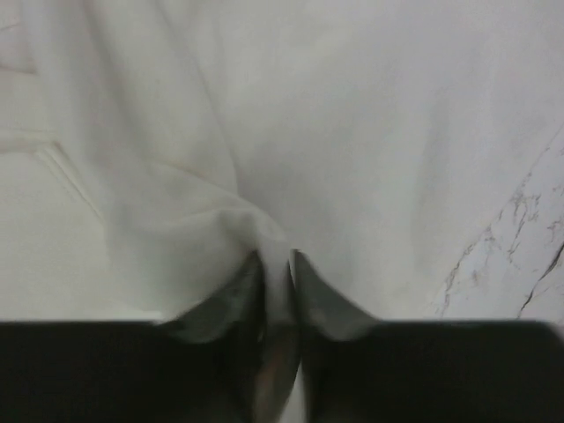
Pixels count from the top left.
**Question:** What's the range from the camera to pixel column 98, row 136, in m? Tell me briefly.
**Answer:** Roughly 0.152 m from the viewpoint.

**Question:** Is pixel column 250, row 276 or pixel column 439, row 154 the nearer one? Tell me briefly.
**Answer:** Pixel column 250, row 276, by the look of it.

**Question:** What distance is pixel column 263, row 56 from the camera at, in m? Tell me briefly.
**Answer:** Estimated at 0.174 m.

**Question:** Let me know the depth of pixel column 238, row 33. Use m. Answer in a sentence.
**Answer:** It's about 0.169 m away.

